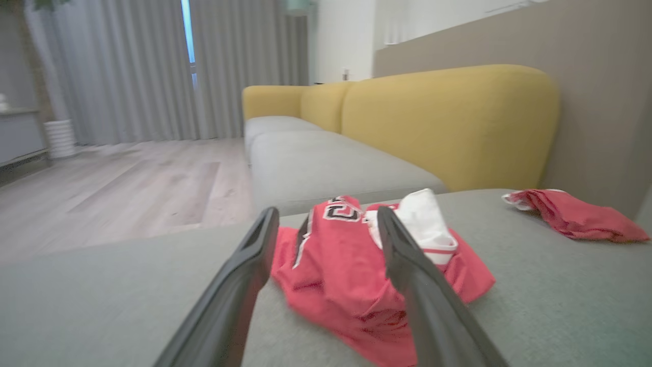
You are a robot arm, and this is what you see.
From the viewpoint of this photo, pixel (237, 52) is 312.1 cm away.
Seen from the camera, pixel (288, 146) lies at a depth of 106.1 cm.
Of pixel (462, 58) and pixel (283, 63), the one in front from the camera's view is pixel (462, 58).
